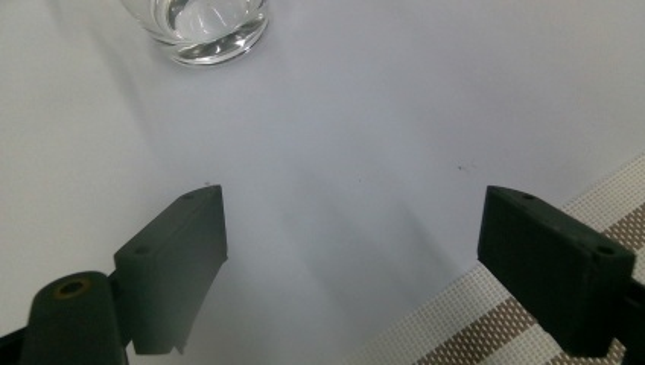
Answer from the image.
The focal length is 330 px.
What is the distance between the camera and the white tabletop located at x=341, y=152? 149 mm
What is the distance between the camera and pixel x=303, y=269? 134 mm
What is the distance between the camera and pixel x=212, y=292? 133 mm
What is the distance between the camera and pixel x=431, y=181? 141 mm
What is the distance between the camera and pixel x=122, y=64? 175 mm
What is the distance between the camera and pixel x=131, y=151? 157 mm
